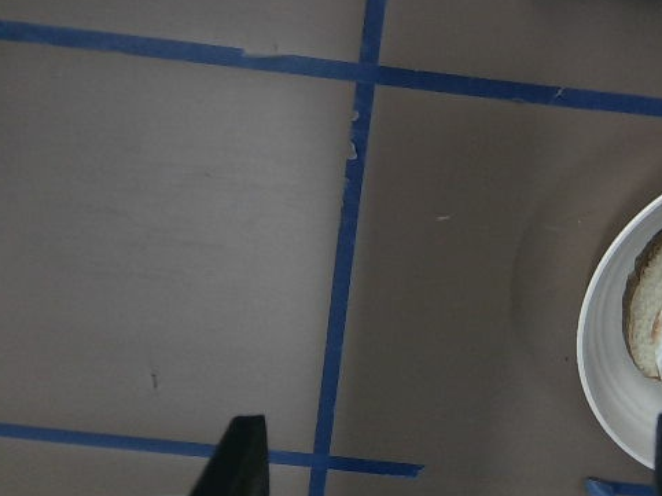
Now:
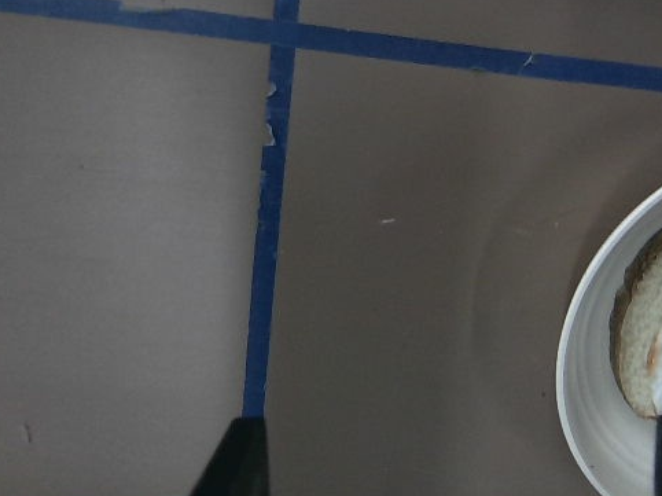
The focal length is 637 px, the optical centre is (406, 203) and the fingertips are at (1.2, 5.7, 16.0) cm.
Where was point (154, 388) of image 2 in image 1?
[255, 346]
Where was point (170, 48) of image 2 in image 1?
[279, 85]
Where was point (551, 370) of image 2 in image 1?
[573, 339]
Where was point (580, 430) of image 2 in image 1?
[596, 387]
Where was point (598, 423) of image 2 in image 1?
[611, 383]
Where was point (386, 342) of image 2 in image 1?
[440, 313]
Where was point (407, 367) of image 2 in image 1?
[457, 334]
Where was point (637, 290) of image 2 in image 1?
[644, 274]
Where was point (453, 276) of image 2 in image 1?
[495, 262]
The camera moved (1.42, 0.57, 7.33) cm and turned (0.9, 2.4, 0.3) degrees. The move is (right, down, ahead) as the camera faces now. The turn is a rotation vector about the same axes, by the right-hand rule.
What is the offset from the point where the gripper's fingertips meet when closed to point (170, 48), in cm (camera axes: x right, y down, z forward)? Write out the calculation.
In image 1: (279, 85)
Lens distortion: small
With the camera's turn undone = (279, 85) rotated by (-0.9, -2.4, -0.3) degrees = (251, 95)
Shift in x = 251 − 170 = 81 px
Pixels from centre = 251 − 406 = -155 px
Depth = (focal length × move right − pixels from centre × move ahead) / shift = (637 × 1.42 − (-155) × 7.33) / 81 = (904.54 − (-1136.15)) / 81 = 2040.69 / 81 = 25.2 cm
Right of the camera = (x − centre x) × depth / focal length = (170 − 406) × 25.2 / 637 = -9.3 cm
Down from the camera = (y − centre y) × depth / focal length = (48 − 203) × 25.2 / 637 = -6.1 cm
From the fingertips = (right, down, depth) − fingertips = (-9.3, -6.1, 25.2) − (1.2, 5.7, 16.0) = (-10.5, -11.8, 9.2) cm
Between the fingers? no
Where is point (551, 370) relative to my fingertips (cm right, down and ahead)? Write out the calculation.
In image 1: (573, 339)
Lens distortion: small
With the camera's turn undone = (573, 339) rotated by (-0.9, -2.4, -0.3) degrees = (546, 347)
Shift in y = 347 − 370 = -23 px
Pixels from centre = 347 − 203 = 144 px
Depth = (focal length × move down − pixels from centre × move ahead) / shift = (637 × 0.57 − 144 × 7.33) / (-23) = (363.09 − 1055.52) / (-23) = -692.43 / (-23) = 30.1 cm
Right of the camera = (x − centre x) × depth / focal length = (551 − 406) × 30.1 / 637 = 6.9 cm
Down from the camera = (y − centre y) × depth / focal length = (370 − 203) × 30.1 / 637 = 7.9 cm
From the fingertips = (right, down, depth) − fingertips = (6.9, 7.9, 30.1) − (1.2, 5.7, 16.0) = (5.7, 2.2, 14.1) cm
Between the fingers? no
